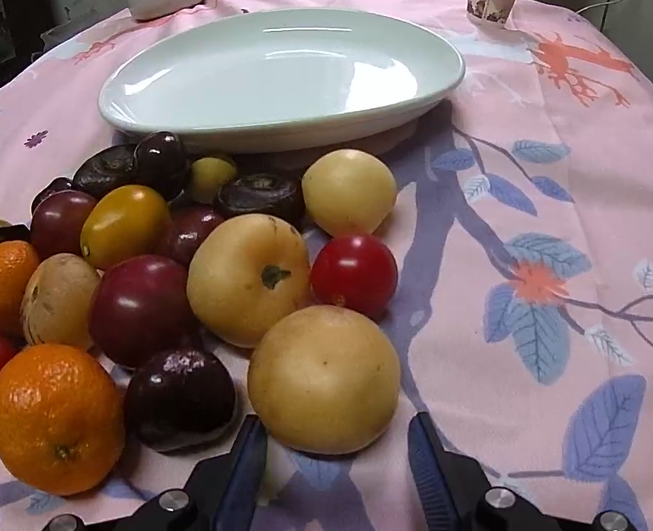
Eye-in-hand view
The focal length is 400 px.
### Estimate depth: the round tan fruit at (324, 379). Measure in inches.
Approximately 4.0 inches

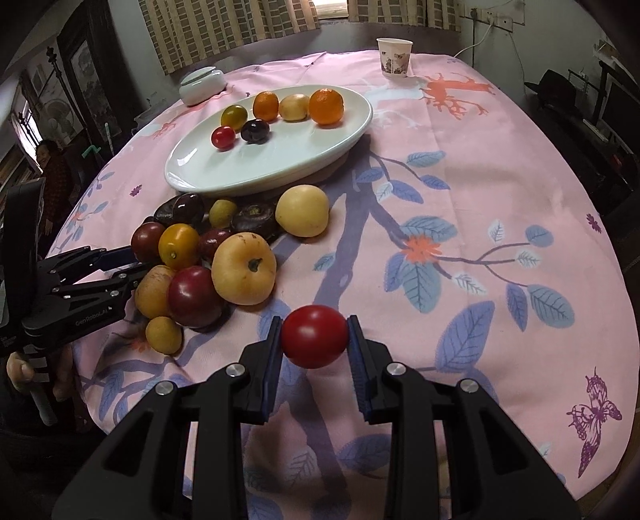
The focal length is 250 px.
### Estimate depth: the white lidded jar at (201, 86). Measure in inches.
Approximately 18.5 inches

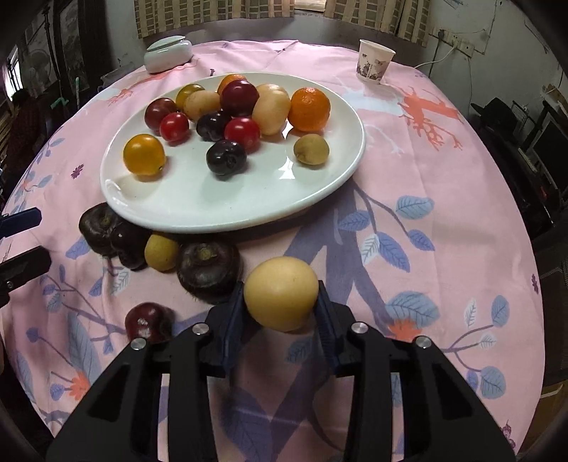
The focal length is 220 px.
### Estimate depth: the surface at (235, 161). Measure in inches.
Approximately 6.2 inches

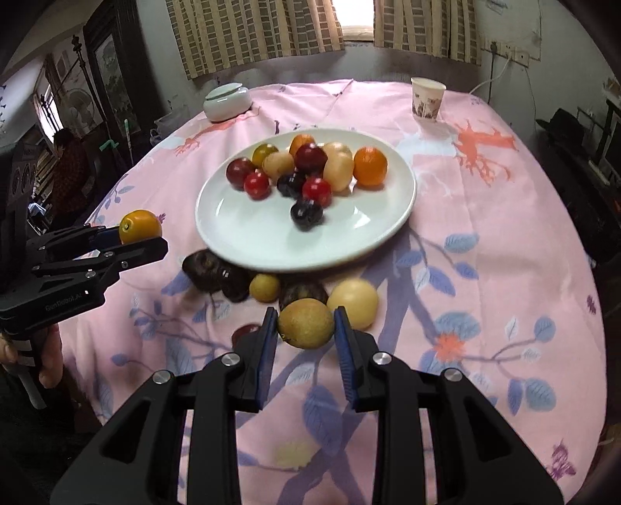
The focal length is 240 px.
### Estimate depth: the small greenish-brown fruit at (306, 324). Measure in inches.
Approximately 4.1 inches

